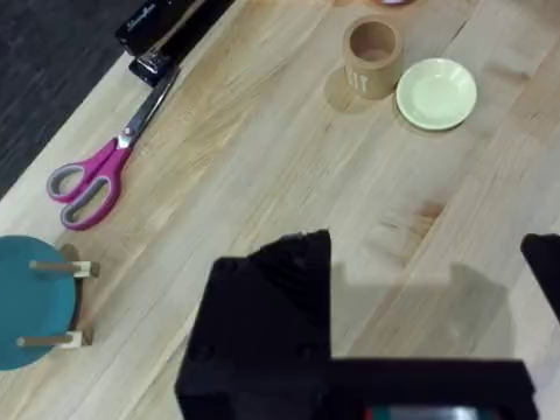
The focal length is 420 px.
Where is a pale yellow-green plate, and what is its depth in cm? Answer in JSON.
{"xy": [436, 89], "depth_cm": 43.7}
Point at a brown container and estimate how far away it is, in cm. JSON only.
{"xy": [372, 42], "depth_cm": 42.7}
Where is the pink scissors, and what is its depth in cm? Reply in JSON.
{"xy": [99, 169], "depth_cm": 45.2}
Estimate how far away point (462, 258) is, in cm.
40.0
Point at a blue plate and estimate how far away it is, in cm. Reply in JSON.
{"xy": [16, 298], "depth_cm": 36.9}
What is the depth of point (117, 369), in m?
0.412
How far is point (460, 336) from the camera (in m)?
0.384
